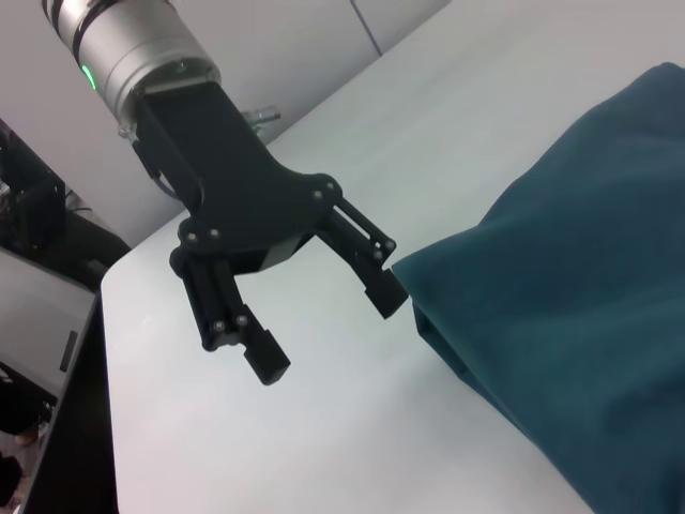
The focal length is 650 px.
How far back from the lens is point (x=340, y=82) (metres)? 0.799 metres, roughly.
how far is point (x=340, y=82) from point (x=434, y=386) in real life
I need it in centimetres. Best guess: 51.0 centimetres.
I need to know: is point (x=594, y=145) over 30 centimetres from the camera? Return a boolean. True
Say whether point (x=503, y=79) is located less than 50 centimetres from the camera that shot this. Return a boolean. False
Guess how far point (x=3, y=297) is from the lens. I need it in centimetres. Roughly 147.7 centimetres.
